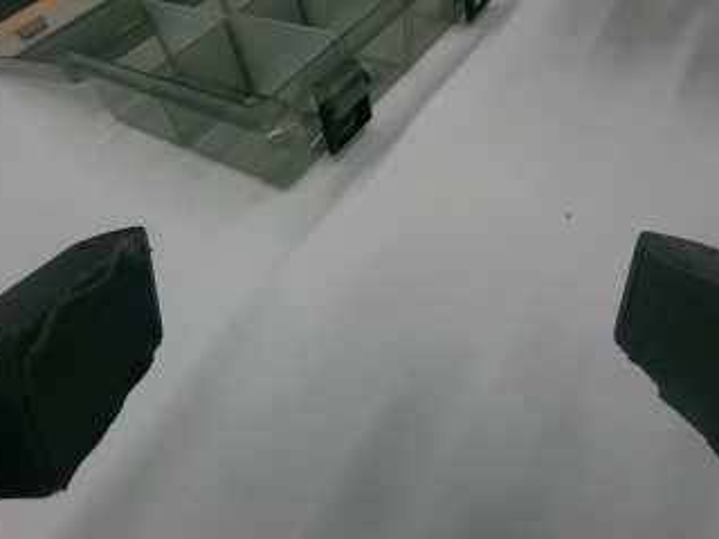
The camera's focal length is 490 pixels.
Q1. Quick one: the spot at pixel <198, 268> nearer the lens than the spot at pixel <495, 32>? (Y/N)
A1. Y.

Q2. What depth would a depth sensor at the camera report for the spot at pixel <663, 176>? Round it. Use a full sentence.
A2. From the viewpoint of this photo, the spot at pixel <663, 176> is 18 cm away.

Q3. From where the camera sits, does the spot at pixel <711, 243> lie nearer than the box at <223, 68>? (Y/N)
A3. Y.

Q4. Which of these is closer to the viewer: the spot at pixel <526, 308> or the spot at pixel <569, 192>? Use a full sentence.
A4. The nearer to the camera, of the spot at pixel <526, 308> and the spot at pixel <569, 192>, is the spot at pixel <526, 308>.

